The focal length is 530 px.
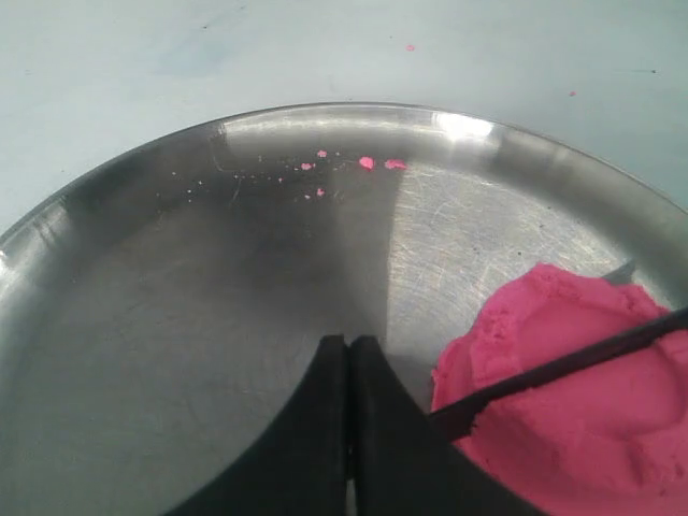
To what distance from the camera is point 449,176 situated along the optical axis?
23.5cm

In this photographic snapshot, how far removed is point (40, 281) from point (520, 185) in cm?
18.6

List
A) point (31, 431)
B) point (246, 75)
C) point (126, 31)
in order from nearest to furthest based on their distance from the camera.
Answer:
point (31, 431) < point (246, 75) < point (126, 31)

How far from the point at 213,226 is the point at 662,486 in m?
0.160

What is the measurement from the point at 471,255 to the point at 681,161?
0.131 meters

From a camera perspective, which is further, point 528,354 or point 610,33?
point 610,33

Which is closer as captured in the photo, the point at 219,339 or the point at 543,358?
the point at 543,358

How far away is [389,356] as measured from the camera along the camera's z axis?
165 mm

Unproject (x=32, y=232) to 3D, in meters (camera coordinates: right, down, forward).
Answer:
(-0.100, 0.000, 0.173)

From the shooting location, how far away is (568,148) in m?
0.231

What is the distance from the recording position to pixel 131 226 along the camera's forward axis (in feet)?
0.643

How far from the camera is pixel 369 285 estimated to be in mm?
187

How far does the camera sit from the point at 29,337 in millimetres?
157

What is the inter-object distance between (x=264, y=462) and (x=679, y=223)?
0.633 feet

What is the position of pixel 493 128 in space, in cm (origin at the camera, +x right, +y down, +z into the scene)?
(6.9, -4.8, 24.1)

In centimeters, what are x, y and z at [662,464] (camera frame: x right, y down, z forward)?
(6.1, 4.4, 10.2)

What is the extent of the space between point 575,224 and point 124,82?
0.242 m

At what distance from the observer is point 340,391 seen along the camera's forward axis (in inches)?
3.55

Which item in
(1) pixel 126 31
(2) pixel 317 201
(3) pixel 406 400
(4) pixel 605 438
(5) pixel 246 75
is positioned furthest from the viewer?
(1) pixel 126 31

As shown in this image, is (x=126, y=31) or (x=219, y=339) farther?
(x=126, y=31)

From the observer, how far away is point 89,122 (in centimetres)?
26.1

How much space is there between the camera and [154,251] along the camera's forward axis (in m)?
0.192

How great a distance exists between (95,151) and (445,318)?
0.571 ft
